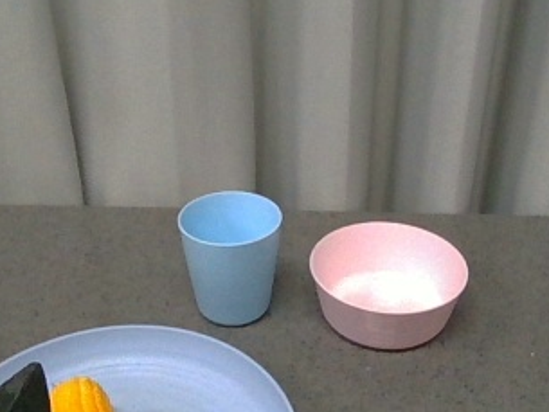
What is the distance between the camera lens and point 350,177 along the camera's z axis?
70.4 cm

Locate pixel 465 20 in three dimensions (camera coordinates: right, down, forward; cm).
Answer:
(16.7, -16.2, 63.0)

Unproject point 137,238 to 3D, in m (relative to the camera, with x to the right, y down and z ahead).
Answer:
(-0.126, 0.030, 0.662)

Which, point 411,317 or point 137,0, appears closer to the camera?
point 411,317

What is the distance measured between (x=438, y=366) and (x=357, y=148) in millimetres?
249

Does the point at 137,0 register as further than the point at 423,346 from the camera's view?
Yes

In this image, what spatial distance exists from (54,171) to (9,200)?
60 mm

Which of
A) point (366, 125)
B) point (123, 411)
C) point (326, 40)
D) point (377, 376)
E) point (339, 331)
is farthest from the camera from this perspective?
point (366, 125)

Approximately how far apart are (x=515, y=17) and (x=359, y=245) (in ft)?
0.849

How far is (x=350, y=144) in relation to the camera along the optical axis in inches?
27.01

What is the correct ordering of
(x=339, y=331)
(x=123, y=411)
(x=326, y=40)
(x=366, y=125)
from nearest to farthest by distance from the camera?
(x=123, y=411) → (x=339, y=331) → (x=326, y=40) → (x=366, y=125)

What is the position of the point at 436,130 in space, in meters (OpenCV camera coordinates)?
(0.155, -0.072, 0.689)

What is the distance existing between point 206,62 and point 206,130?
66 mm

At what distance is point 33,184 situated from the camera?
0.708m

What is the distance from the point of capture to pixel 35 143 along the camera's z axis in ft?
2.240

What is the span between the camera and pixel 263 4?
0.640 meters

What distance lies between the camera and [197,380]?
0.486 m

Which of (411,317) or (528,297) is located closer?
(411,317)

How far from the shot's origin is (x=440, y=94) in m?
0.671

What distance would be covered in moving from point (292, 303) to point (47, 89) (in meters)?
0.300

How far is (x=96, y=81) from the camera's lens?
66.3cm

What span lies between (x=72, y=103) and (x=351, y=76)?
0.263m

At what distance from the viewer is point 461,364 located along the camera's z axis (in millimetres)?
515
